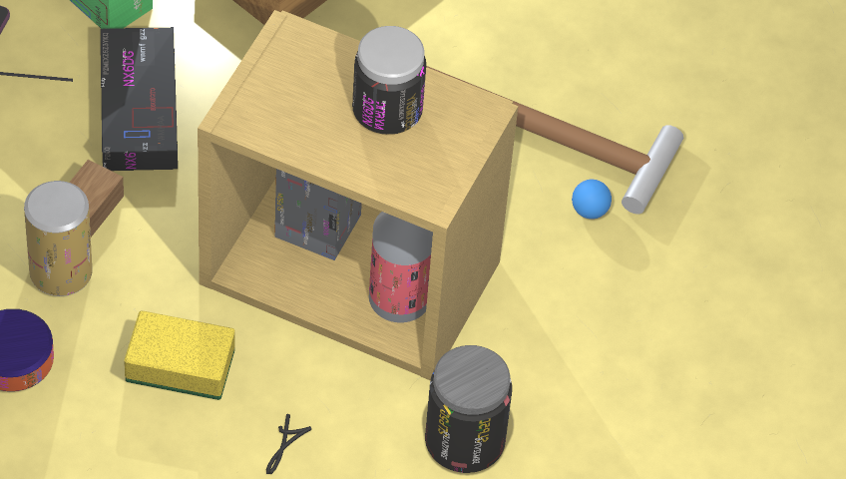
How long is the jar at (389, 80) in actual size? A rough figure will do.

0.1 m.

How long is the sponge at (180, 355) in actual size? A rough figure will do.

0.1 m.

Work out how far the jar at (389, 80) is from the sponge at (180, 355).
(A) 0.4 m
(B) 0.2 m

A

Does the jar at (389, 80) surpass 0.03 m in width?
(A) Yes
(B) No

A

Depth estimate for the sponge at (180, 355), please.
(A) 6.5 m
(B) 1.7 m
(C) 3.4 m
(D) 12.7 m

C

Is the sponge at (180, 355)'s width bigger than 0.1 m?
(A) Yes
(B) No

B

